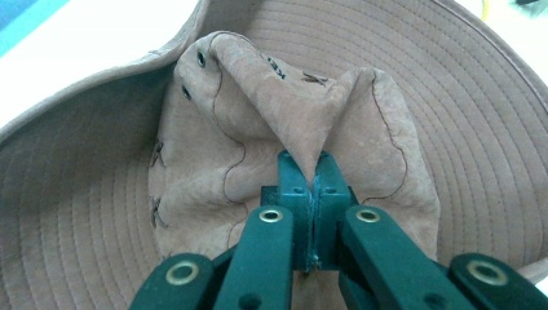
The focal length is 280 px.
Operator: distance from camera to pixel [13, 75]? Reply in plain English.
Robot: I'd say 0.330 m.
